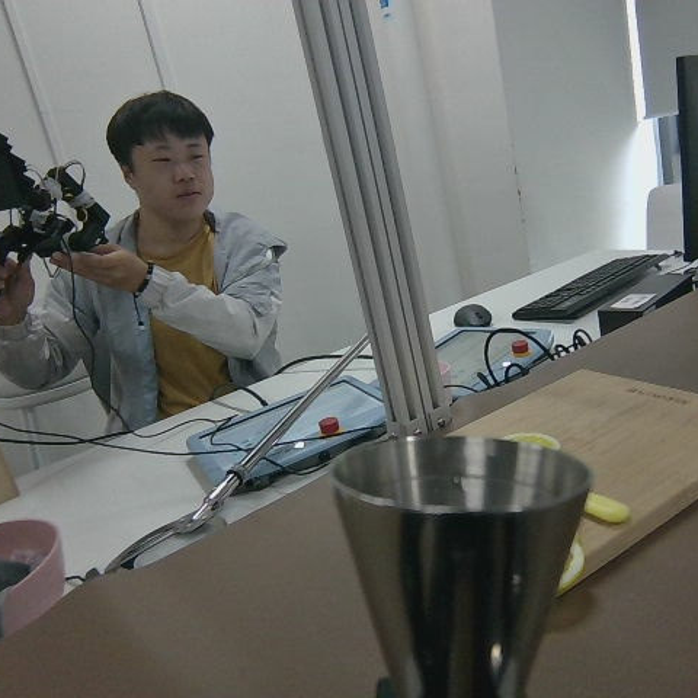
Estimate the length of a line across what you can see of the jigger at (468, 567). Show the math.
Real span ≈ 3.9 cm
Opposite edges: (356, 567), (562, 567)
Span in pixels = 562 − 356 = 206 px
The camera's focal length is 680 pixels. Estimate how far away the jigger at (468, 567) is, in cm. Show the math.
Distance = focal length × real span ÷ span in pixels = 680 × 3.9 ÷ 206 = 12.9 cm
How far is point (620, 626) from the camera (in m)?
0.414
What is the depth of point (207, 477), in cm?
98.8
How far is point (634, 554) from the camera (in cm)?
47.4
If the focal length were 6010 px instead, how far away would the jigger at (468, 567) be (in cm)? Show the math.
Distance = focal length × real span ÷ span in pixels = 6010 × 3.9 ÷ 206 = 113.8 cm
